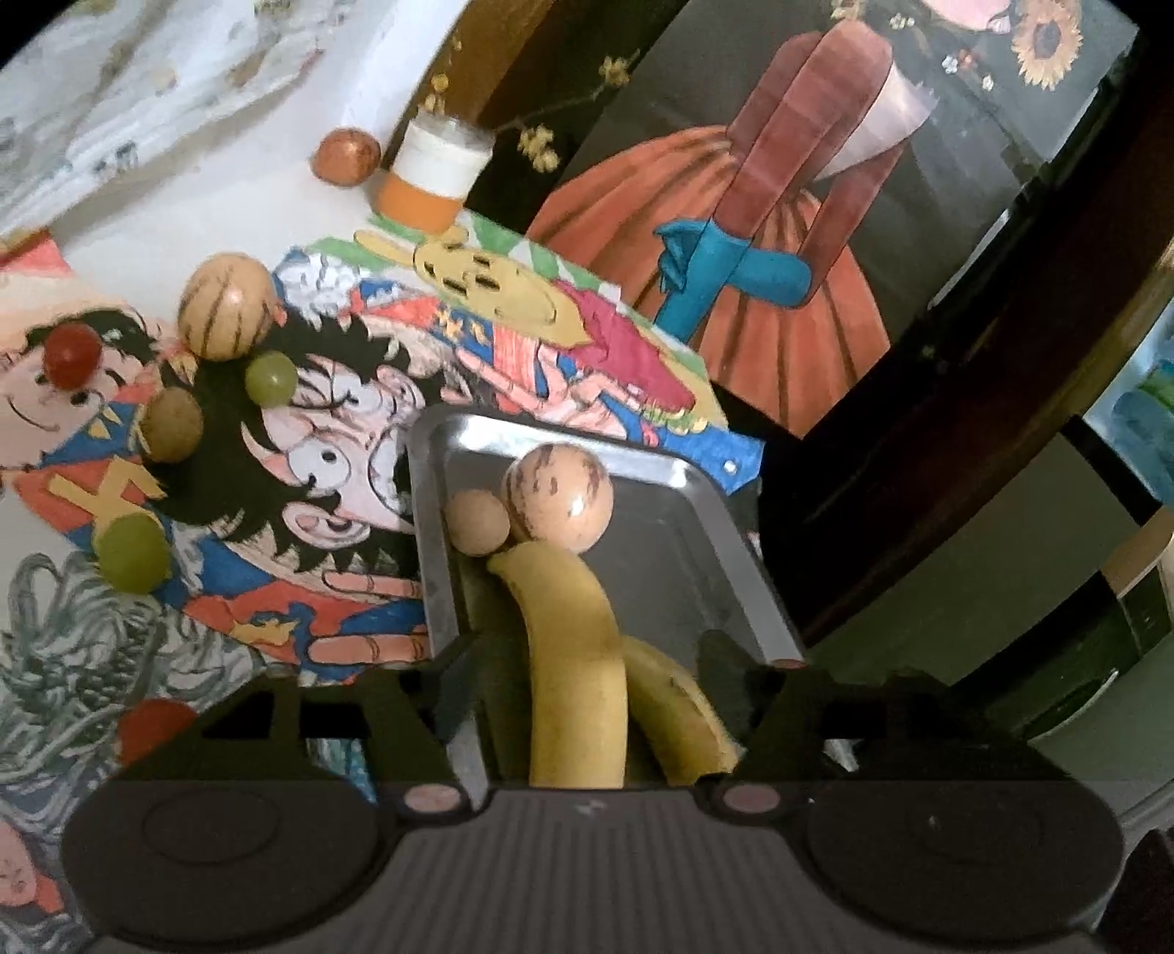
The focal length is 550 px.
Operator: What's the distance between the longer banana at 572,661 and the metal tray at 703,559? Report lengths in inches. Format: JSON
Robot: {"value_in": 6.3}
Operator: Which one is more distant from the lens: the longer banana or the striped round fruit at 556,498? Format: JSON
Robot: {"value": "striped round fruit"}
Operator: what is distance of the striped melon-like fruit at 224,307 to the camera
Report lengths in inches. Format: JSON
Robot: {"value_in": 7.6}
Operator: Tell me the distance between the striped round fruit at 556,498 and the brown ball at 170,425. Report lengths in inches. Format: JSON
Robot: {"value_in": 6.3}
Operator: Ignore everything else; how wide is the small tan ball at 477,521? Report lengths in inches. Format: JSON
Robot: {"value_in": 1.0}
